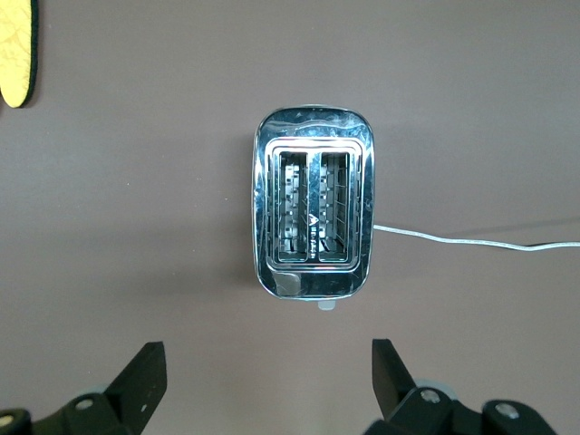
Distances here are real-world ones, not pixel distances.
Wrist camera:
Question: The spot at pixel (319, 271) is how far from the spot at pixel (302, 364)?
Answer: 29.5 centimeters

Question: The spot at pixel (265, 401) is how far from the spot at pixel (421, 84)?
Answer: 64.9 centimeters

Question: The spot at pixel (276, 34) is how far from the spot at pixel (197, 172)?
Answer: 27.1 centimeters

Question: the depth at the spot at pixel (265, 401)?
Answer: 67.2 centimeters

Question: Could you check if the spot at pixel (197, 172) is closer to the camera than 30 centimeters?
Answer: no

